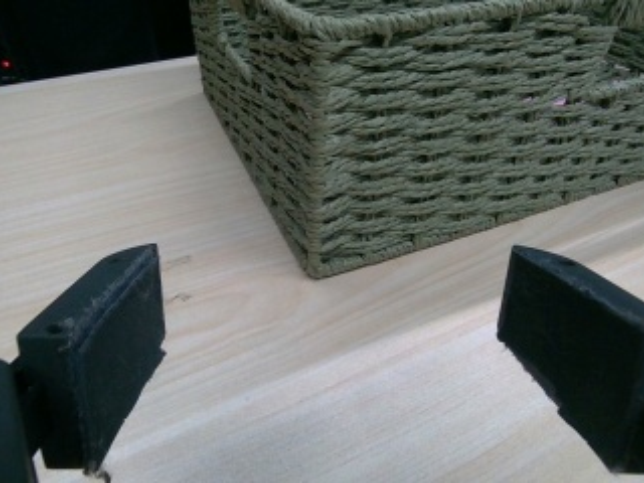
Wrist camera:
Can you tell how far pixel column 9, row 260 is from the camera?
Answer:
23.5 centimeters
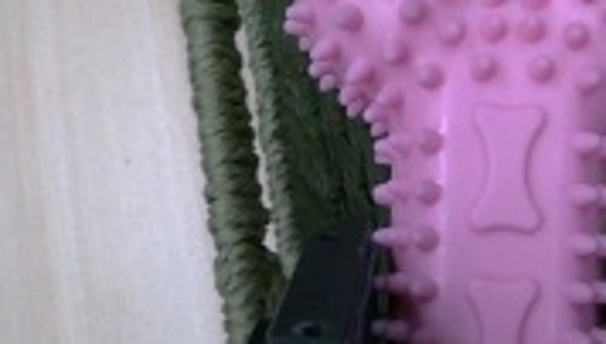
Can you tell how far pixel column 471, row 328 is from the camera?
Answer:
7.6 centimeters
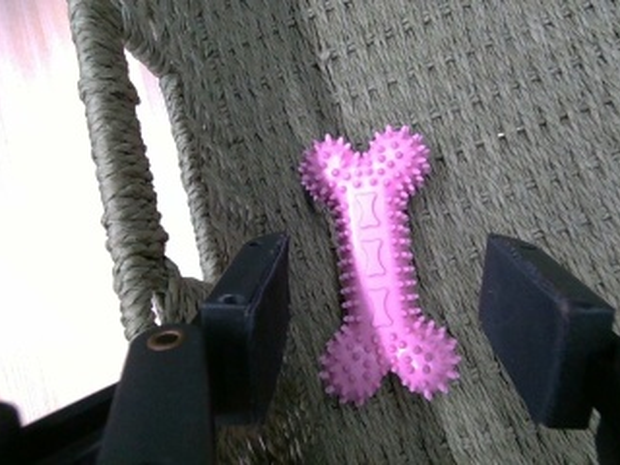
Can you tell how far pixel column 134, row 309 is from the camera?
Answer:
9.6 centimeters
